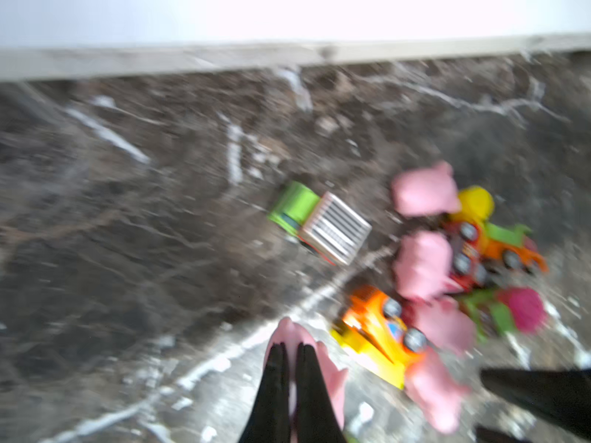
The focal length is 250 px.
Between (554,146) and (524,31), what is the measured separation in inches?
5.79

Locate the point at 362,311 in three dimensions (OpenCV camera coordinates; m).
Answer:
(0.041, 0.052, 0.156)

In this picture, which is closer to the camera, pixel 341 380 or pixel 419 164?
pixel 341 380

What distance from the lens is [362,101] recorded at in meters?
0.192

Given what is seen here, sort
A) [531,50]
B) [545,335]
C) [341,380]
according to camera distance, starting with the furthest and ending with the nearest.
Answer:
[545,335] → [531,50] → [341,380]

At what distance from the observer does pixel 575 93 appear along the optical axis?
0.249 metres

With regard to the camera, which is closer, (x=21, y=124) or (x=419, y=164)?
(x=21, y=124)

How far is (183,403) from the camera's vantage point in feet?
0.480

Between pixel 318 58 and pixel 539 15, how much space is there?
0.484 feet

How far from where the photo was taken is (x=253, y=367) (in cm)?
15.7

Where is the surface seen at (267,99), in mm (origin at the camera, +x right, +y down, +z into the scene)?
(-20, -81, 174)

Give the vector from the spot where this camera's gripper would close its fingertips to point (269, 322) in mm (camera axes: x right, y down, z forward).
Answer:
(-17, 12, 65)

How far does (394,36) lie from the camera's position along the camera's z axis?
0.408 ft

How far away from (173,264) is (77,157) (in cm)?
8.0

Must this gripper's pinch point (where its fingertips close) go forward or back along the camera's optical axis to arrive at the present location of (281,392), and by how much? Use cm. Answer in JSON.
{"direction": "back", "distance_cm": 2.6}

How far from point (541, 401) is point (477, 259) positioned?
0.245 ft

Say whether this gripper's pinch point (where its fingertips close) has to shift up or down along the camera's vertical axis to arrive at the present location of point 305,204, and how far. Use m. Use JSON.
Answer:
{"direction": "up", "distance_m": 0.057}

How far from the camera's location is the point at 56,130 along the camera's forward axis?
143 mm

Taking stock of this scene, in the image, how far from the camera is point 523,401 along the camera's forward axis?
128 mm

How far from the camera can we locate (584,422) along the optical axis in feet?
0.394

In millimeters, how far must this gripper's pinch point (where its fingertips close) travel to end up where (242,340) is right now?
72

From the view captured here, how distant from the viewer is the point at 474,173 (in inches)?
8.29

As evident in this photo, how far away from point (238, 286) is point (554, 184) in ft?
0.970

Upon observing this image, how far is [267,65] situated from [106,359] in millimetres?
171

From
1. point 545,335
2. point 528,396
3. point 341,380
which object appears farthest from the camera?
point 545,335

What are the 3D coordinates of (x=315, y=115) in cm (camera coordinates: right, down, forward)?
(1.5, -7.3, 18.1)

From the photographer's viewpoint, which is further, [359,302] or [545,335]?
[545,335]
